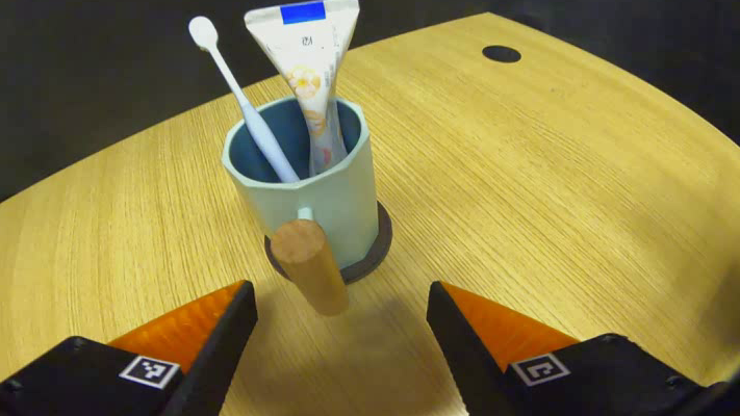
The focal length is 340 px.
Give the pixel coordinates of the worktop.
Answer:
(582, 185)

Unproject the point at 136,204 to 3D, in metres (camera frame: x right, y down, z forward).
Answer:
(-0.225, 0.006, 0.269)

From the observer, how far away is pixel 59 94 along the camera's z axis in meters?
0.222

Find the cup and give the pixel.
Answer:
[317, 185]

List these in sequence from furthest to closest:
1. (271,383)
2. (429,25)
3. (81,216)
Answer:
(429,25)
(81,216)
(271,383)

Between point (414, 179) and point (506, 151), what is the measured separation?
9.3 centimetres

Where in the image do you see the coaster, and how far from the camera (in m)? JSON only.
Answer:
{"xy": [374, 258], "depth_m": 0.218}

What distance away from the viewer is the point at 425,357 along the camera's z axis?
0.190 metres

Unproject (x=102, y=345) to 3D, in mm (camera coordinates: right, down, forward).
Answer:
(-76, 53, 68)

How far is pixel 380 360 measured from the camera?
0.190 m

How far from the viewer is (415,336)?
19.8 cm

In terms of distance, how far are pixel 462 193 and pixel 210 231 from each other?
206 millimetres

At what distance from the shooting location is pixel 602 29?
36.5cm

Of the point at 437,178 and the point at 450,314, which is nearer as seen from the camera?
the point at 450,314

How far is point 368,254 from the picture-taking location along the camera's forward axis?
218 mm

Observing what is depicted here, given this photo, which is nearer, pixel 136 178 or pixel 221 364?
pixel 221 364

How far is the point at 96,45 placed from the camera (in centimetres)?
21.1

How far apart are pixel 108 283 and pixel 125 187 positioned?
125 millimetres

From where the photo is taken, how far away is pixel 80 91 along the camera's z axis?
237 millimetres

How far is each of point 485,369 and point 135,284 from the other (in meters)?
0.262
